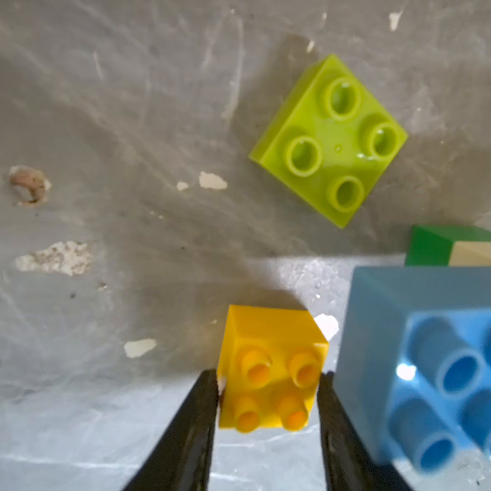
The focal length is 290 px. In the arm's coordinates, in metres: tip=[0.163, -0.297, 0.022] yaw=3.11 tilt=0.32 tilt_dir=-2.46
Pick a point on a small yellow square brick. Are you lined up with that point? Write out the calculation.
Small yellow square brick: at (272, 331)
Going straight down, the gripper lands at: (263, 389)
Error right in the picture ≈ 0.003 m
Error up in the picture ≈ 0.020 m
Picture right, in the arm's axes = (cos(yaw), sin(yaw)) = (cos(3.11), sin(3.11)) = (-1.000, 0.032)
Picture up, in the arm's axes = (-sin(yaw), cos(yaw)) = (-0.032, -1.000)
Move = error right × picture right + error up × picture up = 0.003 × (-1.000, 0.032) + 0.020 × (-0.032, -1.000) = (-0.004, -0.020) m
Goal = tip + move = (0.163, -0.297) + (-0.004, -0.020) = (0.159, -0.317) m
Distance to move = √((-0.004)² + (-0.020)²) = 0.02040 m
Lined up (within 0.02 m)? 0.02040 ≥ 0.02, so no
